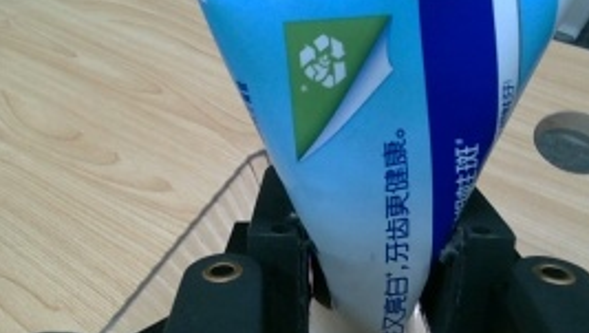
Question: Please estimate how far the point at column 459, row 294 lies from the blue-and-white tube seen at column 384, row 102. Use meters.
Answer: Looks like 0.035 m.

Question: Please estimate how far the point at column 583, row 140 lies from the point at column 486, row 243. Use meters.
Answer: Looks like 0.262 m.

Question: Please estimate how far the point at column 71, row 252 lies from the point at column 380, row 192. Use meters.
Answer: Looks like 0.273 m.

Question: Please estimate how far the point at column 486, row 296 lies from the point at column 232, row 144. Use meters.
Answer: Looks like 0.264 m.

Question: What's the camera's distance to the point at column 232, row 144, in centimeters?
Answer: Close to 32.8 cm.

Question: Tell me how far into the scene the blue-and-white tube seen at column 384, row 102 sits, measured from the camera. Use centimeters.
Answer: Looks like 6.4 cm.

